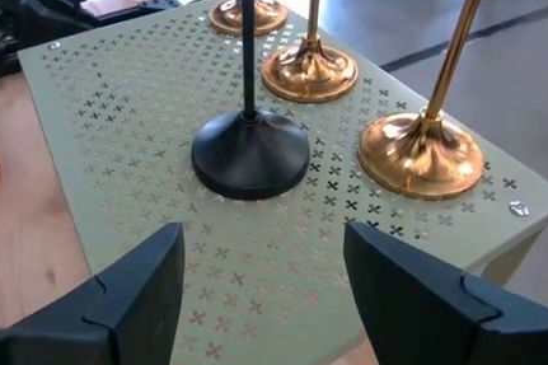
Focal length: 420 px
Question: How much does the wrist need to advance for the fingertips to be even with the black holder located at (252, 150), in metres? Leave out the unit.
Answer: 0.114

